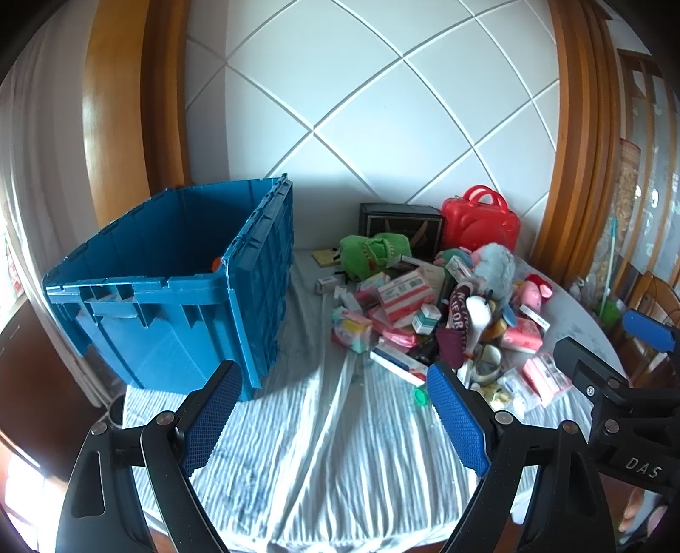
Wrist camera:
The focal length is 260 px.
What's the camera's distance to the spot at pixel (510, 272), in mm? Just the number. 500
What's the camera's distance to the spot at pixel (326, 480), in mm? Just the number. 331
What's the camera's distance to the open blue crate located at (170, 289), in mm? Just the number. 254
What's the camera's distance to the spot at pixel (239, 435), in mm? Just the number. 392
